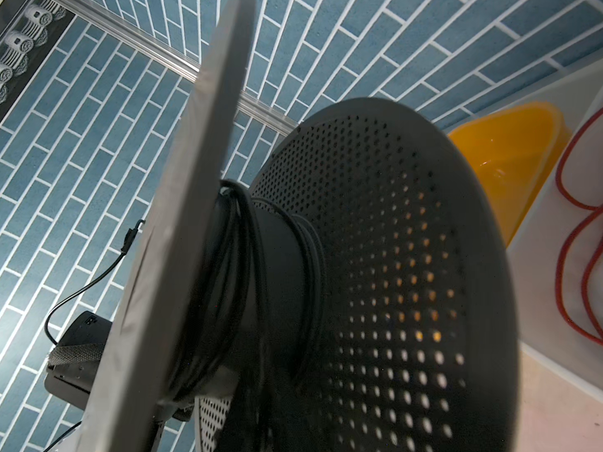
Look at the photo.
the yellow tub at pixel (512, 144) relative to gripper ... Right: 296 mm; up: 16 mm; forward: 264 mm.
